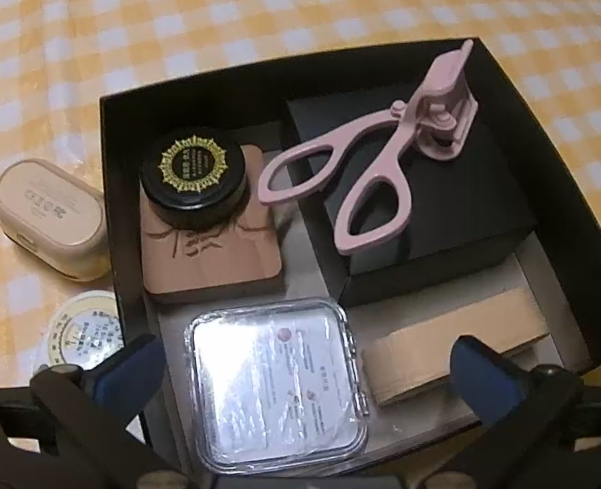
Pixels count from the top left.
Locate the pink eyelash curler and estimate the distance from the camera (inches).

(389, 149), 8.0 inches

Locate a black round jar with one point.

(194, 172)

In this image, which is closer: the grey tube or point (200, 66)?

Not in frame.

which is nearer, point (24, 405) or the small round tin at (82, 332)

Point (24, 405).

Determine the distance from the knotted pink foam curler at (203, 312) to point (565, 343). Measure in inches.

Can't see any knotted pink foam curler.

